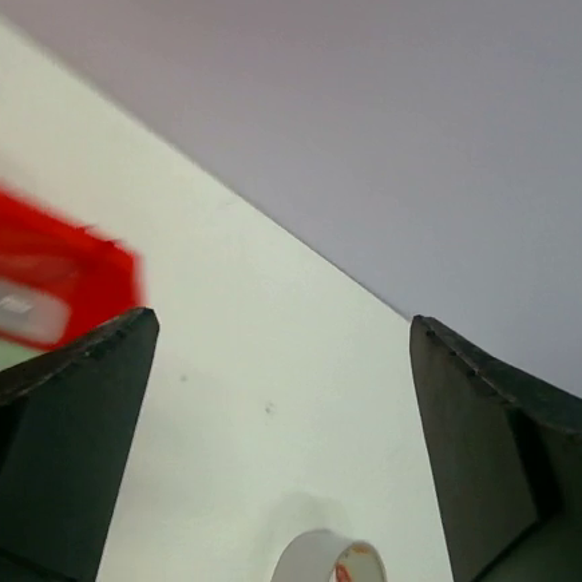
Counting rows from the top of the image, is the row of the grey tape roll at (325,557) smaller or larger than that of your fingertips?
larger
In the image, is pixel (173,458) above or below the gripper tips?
below
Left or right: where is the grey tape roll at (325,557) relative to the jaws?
right
